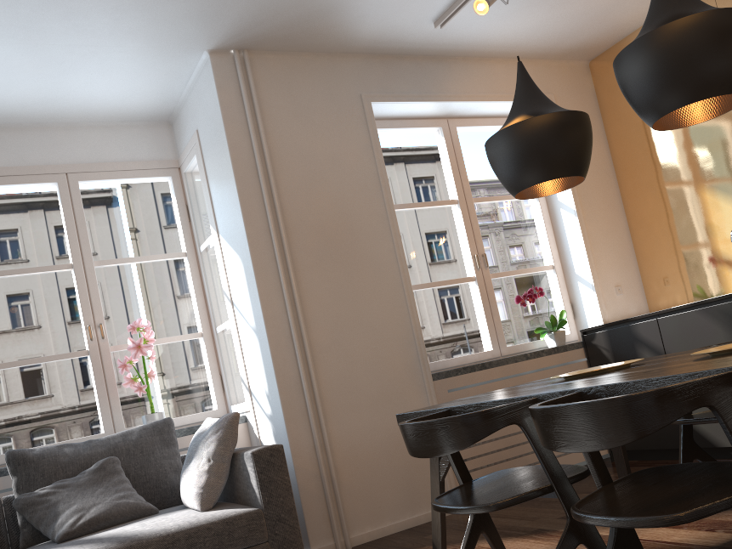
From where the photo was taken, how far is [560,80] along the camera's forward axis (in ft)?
17.7

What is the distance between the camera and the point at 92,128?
4.82 m

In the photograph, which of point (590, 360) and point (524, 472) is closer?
point (524, 472)

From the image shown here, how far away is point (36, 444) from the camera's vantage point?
52.7 meters

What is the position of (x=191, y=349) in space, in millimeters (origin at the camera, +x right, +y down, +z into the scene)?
(-12364, 5361, 53452)

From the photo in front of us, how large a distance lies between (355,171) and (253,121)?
65 cm

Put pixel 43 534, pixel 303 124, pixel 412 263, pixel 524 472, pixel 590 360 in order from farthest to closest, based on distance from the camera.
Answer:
pixel 412 263
pixel 590 360
pixel 303 124
pixel 43 534
pixel 524 472

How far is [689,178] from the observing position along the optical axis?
193 inches

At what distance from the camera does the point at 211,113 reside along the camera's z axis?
14.2 ft

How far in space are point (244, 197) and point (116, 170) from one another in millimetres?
1162

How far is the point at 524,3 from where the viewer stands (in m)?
4.46

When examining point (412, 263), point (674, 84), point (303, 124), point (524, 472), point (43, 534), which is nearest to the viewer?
point (674, 84)

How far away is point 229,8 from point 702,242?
3.23 m

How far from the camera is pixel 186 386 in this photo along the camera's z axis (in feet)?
174

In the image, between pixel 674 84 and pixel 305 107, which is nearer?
pixel 674 84

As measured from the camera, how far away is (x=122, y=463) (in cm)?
376

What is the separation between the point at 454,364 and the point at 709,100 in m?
2.61

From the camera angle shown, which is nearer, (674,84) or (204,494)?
(674,84)

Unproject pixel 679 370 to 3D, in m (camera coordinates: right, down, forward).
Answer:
(0.81, 0.25, 1.91)

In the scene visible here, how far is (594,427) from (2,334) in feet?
192

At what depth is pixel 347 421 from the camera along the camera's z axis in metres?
4.08

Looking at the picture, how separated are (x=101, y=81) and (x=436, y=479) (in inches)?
115

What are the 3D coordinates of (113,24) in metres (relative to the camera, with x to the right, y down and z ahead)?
(-1.22, -1.21, 3.77)
